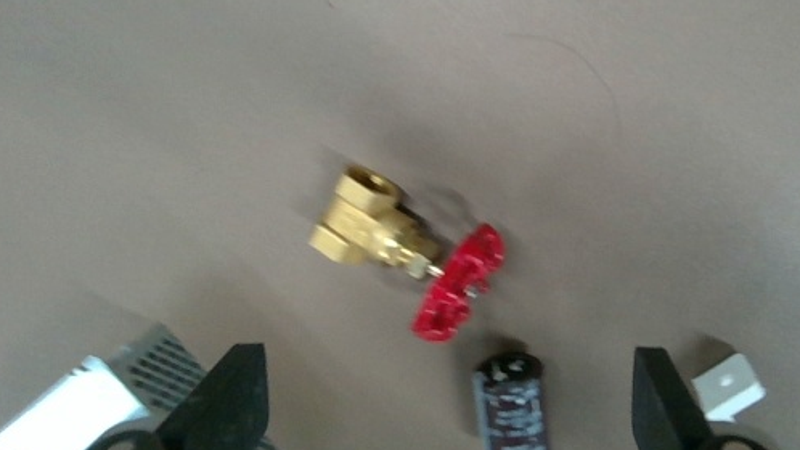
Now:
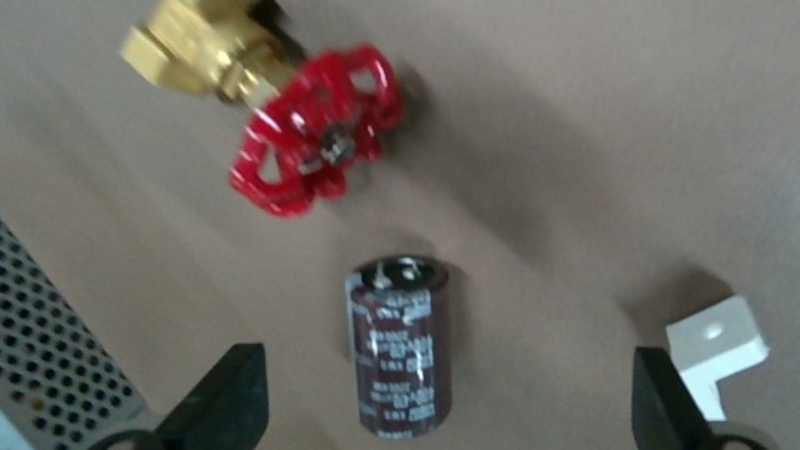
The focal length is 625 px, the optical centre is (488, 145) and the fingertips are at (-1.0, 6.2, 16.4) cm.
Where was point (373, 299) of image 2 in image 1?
[498, 389]
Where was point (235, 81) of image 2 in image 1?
[396, 255]
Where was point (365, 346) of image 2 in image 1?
[495, 422]
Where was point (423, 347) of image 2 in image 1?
[536, 418]
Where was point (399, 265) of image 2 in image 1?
[506, 362]
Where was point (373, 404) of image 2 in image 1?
out of view
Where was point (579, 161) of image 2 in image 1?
[620, 274]
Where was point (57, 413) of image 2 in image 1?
out of view
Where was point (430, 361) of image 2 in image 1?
[541, 427]
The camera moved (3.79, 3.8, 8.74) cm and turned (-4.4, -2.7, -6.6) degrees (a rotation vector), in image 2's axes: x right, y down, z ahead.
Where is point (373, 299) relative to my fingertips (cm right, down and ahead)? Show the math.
Same point in image 1: (498, 389)
Lens distortion: small
With the camera's turn undone = (498, 389) rotated by (4.4, 2.7, 6.6) degrees = (502, 337)
Parallax in x = 502 - 373 = 129 px
Pixels from centre = 502 - 488 = 14 px
Depth = (focal length * move right - pixels from centre * move ahead) / parallax = (625 * 3.79 - 14 * 8.74) / 129 = (2368.75 - 122.36) / 129 = 2246.39 / 129 = 17.4 cm
Right of the camera = (x - centre x) * depth / focal length = (373 - 488) * 17.4 / 625 = -3.2 cm
Down from the camera = (y - centre y) * depth / focal length = (299 - 145) * 17.4 / 625 = 4.3 cm
Offset = (right, down, depth) - fingertips = (-3.2, 4.3, 17.4) - (-1.0, 6.2, 16.4) = (-2.2, -1.9, 1.0) cm
Is that point where the fingertips would close? no
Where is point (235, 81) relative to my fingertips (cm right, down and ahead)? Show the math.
Same point in image 1: (396, 255)
Lens distortion: small
With the camera's turn undone = (396, 255) rotated by (4.4, 2.7, 6.6) degrees = (418, 196)
Parallax in x = 418 - 235 = 183 px
Pixels from centre = 418 - 488 = -70 px
Depth = (focal length * move right - pixels from centre * move ahead) / parallax = (625 * 3.79 - (-70) * 8.74) / 183 = (2368.75 - (-611.8)) / 183 = 2980.55 / 183 = 16.3 cm
Right of the camera = (x - centre x) * depth / focal length = (235 - 488) * 16.3 / 625 = -6.6 cm
Down from the camera = (y - centre y) * depth / focal length = (81 - 145) * 16.3 / 625 = -1.7 cm
Offset = (right, down, depth) - fingertips = (-6.6, -1.7, 16.3) - (-1.0, 6.2, 16.4) = (-5.6, -7.9, -0.1) cm
Is that point where the fingertips would close? no
